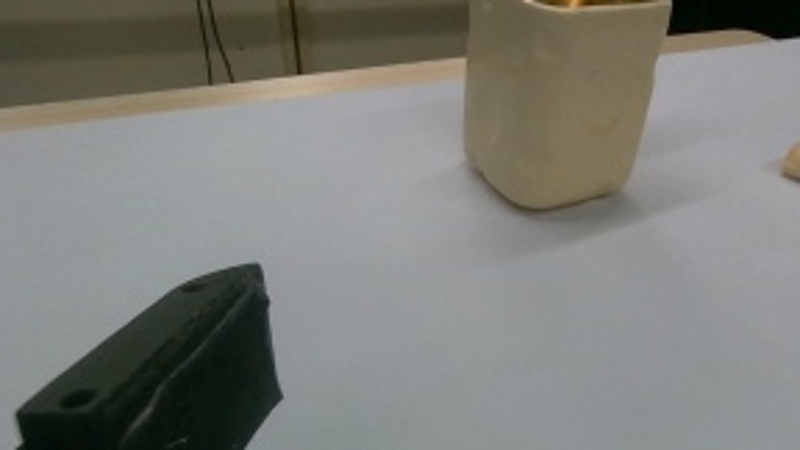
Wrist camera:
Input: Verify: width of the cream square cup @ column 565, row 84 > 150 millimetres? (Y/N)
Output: N
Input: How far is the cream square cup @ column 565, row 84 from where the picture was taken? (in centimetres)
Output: It's roughly 27.9 centimetres from the lens.
